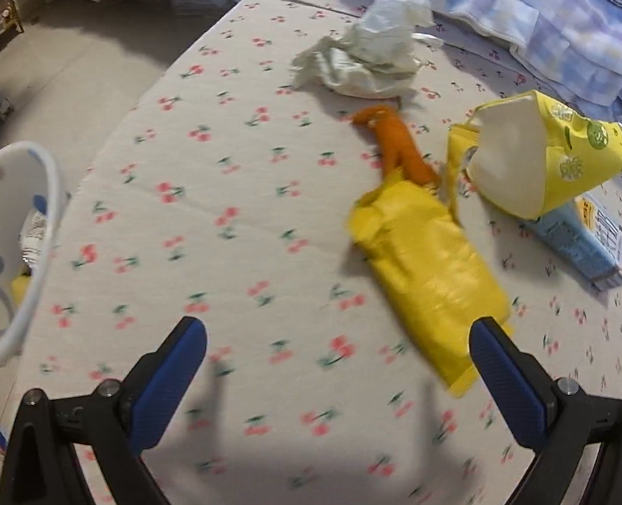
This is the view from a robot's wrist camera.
The distance between the lens and the spot at <220, 11> is 0.651 meters.
The direct distance between the crumpled white tissue at <371, 47> and the orange scrap at <397, 144> works out to 0.073 meters.
Looking through the camera, the crumpled white tissue at <371, 47> is about 0.175 meters away.
From where the picture was taken, the light blue box at <580, 243> is about 0.163 meters away.
Between the orange scrap at <397, 144> and the flat yellow wrapper at <427, 278>, the one that comes first in depth is the flat yellow wrapper.
